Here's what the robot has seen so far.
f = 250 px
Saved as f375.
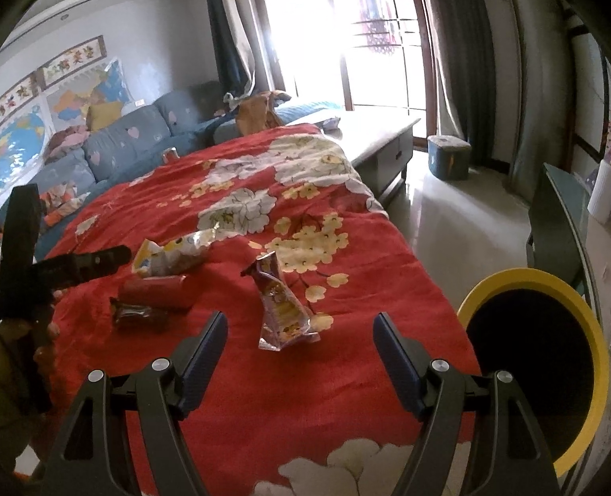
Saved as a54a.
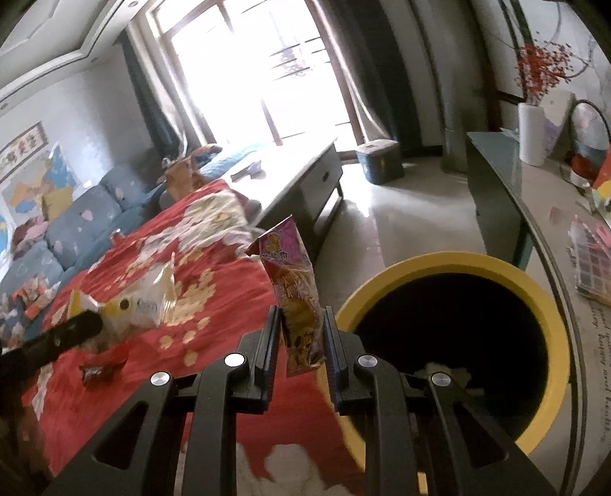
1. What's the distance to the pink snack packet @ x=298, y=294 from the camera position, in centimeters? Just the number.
11.4
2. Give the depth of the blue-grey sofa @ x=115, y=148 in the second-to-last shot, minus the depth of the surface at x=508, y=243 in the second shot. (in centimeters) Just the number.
120.2
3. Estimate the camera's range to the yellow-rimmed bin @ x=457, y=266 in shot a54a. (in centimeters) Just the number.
25.7
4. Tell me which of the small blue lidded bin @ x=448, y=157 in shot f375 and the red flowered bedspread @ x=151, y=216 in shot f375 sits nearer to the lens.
red flowered bedspread
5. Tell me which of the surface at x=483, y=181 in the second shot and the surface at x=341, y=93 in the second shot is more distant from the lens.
surface at x=341, y=93 in the second shot
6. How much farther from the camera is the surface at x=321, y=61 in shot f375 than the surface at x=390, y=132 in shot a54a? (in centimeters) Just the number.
32.9
